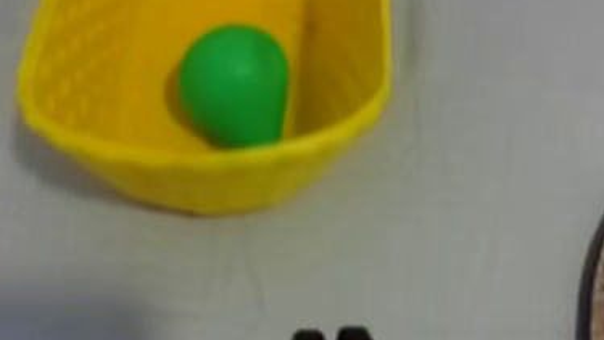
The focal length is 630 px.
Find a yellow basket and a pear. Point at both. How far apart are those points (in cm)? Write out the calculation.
Yellow basket: at (203, 189), depth ≈ 32.3 cm
Pear: at (234, 82), depth ≈ 35.8 cm
Offset in the image plane ≈ 6.7 cm
Depth offset = 35.8 - 32.3 = 3.5 cm
Total distance = √(offset in the image plane² + depth offset²) = √(6.7² + 3.5²) = 7.6 cm
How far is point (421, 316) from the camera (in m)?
0.392
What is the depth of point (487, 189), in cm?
42.1
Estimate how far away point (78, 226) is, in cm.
39.0
